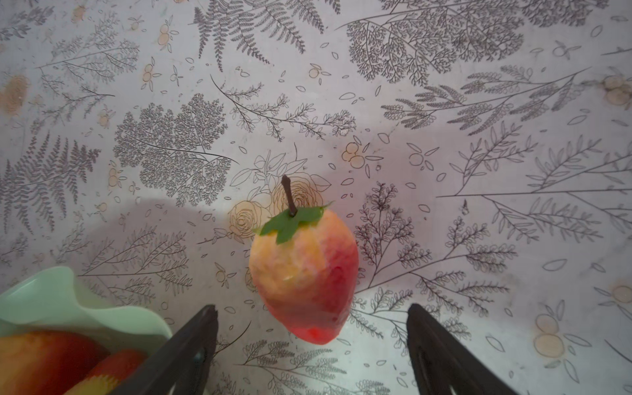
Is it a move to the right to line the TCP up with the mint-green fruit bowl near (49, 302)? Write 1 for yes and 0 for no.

0

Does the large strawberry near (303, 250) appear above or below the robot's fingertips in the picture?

above

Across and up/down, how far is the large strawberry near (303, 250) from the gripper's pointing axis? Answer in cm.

0.3 left, 2.0 up

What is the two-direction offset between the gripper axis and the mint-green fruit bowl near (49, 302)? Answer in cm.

16.1 left, 3.1 down

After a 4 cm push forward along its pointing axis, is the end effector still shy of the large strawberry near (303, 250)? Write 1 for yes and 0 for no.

0

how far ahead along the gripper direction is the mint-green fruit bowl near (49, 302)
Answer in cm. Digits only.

3.3

